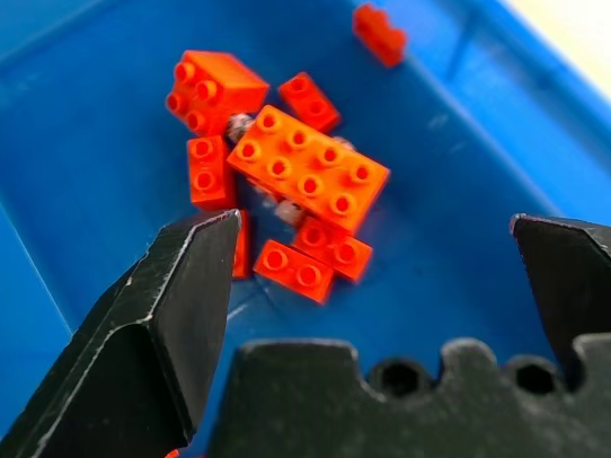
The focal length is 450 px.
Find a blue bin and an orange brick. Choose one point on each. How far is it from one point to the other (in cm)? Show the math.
Blue bin: at (488, 132), depth ≈ 21.0 cm
Orange brick: at (288, 157), depth ≈ 18.7 cm
Difference across the image ≈ 9.3 cm
Depth difference = 21.0 − 18.7 = 2.3 cm
Straight-line distance = √(difference across the image² + depth difference²) = √(9.3² + 2.3²) = 9.6 cm
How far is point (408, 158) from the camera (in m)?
0.21
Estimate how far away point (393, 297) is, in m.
0.20
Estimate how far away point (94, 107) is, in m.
0.24
